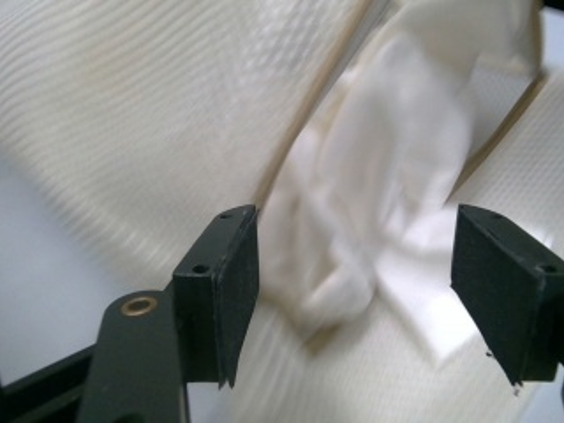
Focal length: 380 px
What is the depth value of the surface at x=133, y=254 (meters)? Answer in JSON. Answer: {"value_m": 0.198}
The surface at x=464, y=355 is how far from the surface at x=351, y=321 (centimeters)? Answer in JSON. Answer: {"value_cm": 4.9}
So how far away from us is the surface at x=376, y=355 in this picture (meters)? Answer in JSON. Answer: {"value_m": 0.158}
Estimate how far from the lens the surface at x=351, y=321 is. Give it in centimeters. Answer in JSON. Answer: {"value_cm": 16.8}
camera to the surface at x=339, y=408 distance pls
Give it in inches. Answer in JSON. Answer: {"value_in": 5.9}
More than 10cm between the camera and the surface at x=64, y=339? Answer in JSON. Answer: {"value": true}
